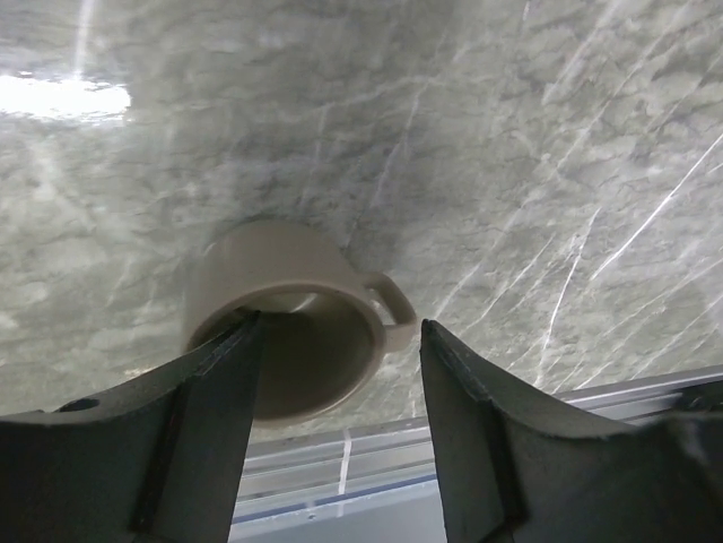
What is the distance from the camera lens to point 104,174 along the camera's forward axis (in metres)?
0.14

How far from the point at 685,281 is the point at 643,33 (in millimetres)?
178

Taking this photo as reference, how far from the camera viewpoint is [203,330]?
12.8cm

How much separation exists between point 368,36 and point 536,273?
0.488 feet

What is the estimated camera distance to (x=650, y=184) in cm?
21.9

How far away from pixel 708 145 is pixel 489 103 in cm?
13.0

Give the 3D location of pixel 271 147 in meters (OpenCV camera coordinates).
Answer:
(-0.031, -0.044, 0.154)

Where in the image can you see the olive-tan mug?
(296, 296)

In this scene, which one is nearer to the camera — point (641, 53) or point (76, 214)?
point (76, 214)

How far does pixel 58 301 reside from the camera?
16.5cm

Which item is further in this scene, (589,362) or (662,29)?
(589,362)

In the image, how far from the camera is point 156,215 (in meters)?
0.16

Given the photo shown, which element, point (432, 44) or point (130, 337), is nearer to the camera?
point (432, 44)

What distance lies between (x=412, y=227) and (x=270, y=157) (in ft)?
0.23

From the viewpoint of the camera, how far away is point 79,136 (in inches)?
5.31

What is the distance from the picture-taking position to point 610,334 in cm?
29.0

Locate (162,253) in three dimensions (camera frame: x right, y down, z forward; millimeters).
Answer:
(-74, -8, 166)

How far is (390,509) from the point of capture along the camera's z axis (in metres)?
0.34
